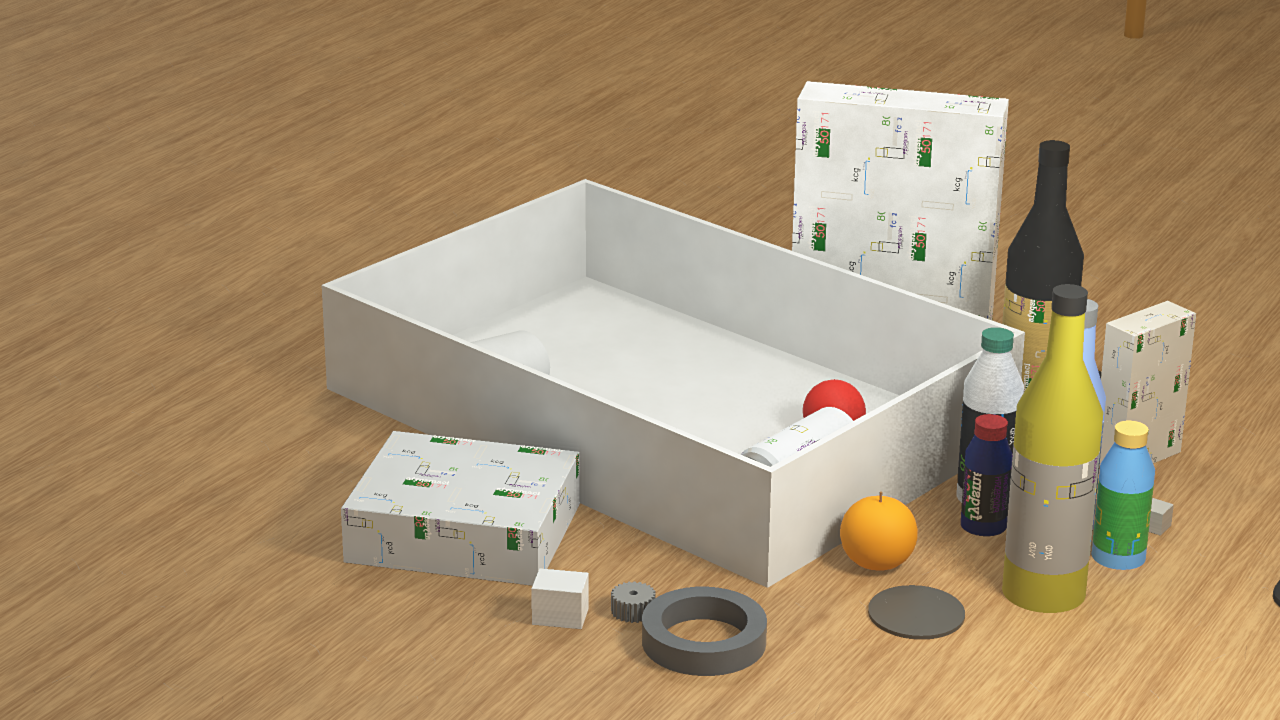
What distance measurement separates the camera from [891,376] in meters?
2.701

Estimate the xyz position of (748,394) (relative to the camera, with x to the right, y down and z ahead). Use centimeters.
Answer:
(11.4, 3.6, 270.2)

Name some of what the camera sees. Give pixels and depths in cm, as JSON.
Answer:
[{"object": "box", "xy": [1148, 375], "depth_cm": 251.8}]

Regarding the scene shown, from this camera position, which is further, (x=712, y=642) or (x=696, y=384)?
(x=696, y=384)

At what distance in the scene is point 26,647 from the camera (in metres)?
2.254

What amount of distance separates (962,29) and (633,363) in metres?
1.234

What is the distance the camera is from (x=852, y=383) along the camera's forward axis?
2727mm

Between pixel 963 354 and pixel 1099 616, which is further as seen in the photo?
pixel 963 354

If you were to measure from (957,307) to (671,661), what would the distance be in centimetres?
68.6

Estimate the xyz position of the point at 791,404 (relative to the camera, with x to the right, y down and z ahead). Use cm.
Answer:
(15.8, 4.6, 268.2)

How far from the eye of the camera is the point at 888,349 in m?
2.692

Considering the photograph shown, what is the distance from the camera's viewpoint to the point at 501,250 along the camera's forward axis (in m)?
2.846

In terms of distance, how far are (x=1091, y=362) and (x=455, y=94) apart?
137.9 centimetres

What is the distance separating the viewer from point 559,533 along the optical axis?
2.416 m

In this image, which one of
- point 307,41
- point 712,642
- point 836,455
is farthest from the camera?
point 307,41

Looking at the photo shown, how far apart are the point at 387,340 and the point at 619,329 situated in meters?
0.326

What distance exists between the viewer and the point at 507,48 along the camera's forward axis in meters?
3.699

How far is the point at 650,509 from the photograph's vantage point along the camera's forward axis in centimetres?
242.8
